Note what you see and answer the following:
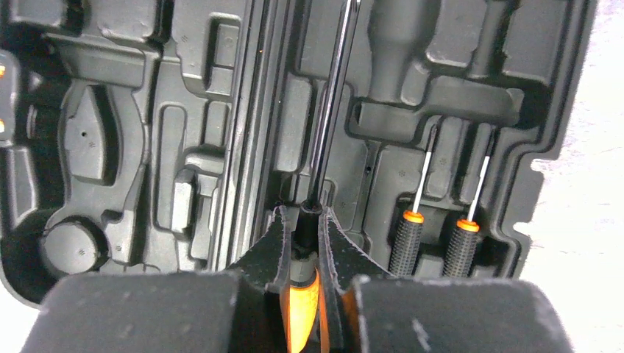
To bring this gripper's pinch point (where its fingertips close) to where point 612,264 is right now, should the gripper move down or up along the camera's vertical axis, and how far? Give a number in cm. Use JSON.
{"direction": "down", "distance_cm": 3.5}

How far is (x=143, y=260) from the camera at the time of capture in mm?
208

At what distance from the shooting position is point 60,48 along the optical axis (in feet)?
0.613

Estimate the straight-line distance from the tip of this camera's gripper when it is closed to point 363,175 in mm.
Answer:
42

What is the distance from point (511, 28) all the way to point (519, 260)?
116mm

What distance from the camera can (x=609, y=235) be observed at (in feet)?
0.613

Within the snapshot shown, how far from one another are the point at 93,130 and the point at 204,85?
74 mm

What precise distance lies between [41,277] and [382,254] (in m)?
0.216

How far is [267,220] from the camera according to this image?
0.180 meters

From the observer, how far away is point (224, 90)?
17.4 cm

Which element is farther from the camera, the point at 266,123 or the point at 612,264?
the point at 612,264

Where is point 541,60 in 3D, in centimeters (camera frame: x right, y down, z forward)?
(11.2, -5.7, 15.2)

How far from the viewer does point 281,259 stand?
0.086 m

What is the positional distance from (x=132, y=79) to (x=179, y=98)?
32 mm

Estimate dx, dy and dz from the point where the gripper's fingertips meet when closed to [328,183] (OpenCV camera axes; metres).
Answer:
(0.011, -0.014, 0.025)

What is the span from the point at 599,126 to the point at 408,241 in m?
0.128

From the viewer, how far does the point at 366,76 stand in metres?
0.170

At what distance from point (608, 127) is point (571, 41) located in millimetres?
66

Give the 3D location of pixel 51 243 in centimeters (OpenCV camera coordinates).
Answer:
(-16.4, 4.1, 19.9)

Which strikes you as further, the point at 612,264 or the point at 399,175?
the point at 612,264

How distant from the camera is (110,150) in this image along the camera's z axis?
0.622 feet

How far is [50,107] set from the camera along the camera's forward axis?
185 millimetres

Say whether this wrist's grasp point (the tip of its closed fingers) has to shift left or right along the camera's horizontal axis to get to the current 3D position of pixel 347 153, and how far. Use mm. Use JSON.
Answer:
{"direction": "right", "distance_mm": 21}

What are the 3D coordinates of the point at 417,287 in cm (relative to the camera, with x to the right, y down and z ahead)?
(1.1, 1.1, 3.3)
